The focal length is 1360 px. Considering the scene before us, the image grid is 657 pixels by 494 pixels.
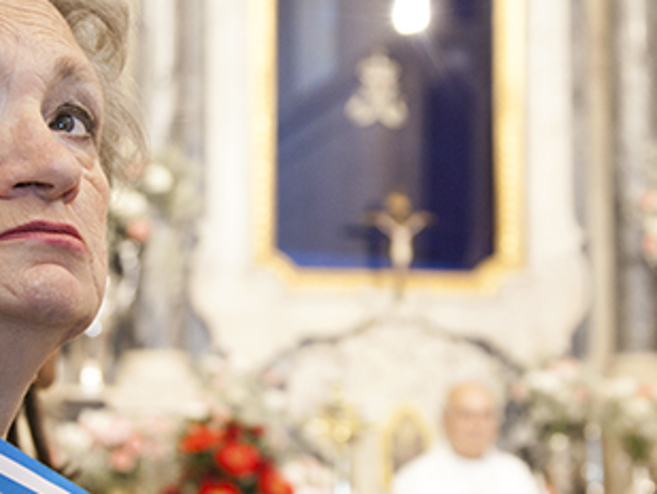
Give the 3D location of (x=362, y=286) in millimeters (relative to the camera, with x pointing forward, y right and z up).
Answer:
(6910, 171, -200)

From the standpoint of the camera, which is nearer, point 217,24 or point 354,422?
point 354,422

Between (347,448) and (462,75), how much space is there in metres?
2.29

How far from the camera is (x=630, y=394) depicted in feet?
20.6

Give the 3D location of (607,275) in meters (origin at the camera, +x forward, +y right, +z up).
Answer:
(7.11, 1.44, -0.15)

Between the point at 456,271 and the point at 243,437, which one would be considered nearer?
the point at 243,437

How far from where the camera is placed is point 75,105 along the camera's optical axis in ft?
5.03

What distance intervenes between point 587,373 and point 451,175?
1.26m

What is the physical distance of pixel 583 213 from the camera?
7.10 metres

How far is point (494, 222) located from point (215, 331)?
157 centimetres

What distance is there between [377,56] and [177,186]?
1374mm

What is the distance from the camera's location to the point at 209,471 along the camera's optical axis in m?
4.93

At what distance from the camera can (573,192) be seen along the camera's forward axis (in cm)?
711

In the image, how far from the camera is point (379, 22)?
7.21m

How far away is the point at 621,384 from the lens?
635 cm

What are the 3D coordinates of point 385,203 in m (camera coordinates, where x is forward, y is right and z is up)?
(7.06, 0.29, 0.22)

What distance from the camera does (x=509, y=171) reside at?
23.2 feet

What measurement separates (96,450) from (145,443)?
24 cm

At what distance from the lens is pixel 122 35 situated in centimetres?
174

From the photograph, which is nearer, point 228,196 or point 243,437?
point 243,437

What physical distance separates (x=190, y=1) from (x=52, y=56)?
547 cm
